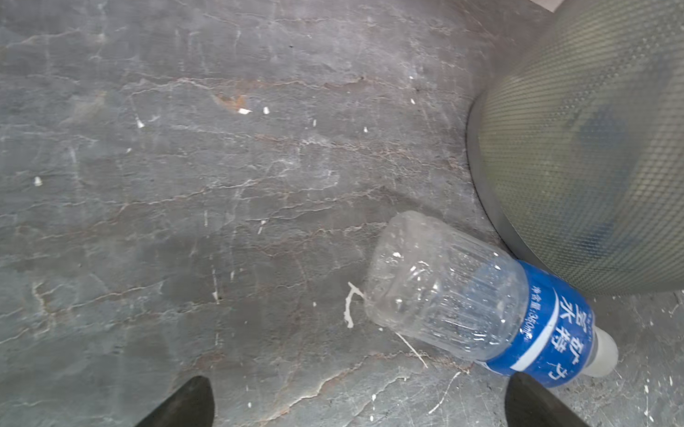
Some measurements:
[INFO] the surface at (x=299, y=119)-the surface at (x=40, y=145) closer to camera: the surface at (x=40, y=145)
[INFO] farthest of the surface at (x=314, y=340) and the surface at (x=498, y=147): the surface at (x=498, y=147)
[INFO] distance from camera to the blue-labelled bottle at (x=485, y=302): 6.3 inches
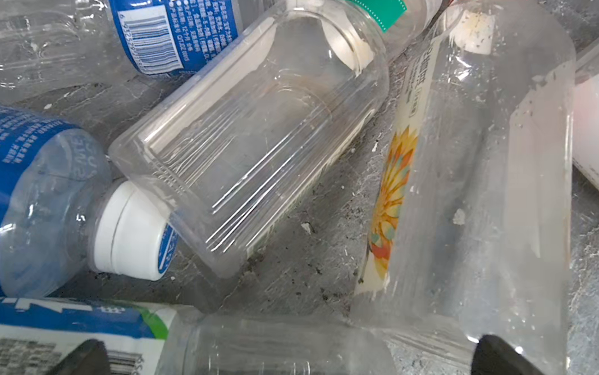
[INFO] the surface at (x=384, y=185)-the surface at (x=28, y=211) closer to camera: the surface at (x=28, y=211)
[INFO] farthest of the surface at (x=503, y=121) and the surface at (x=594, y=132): the surface at (x=594, y=132)
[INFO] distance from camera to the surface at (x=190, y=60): 6.3 inches
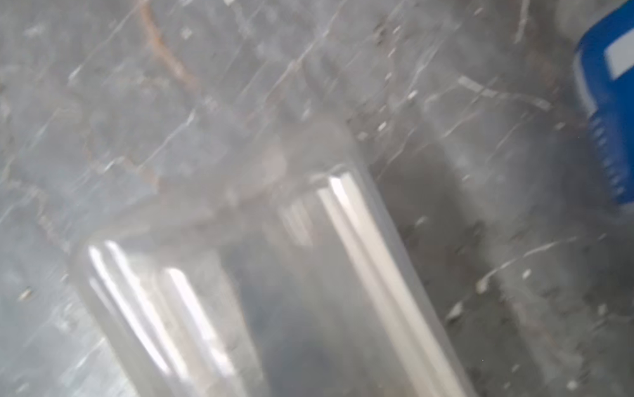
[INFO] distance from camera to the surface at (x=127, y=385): 5.5 inches
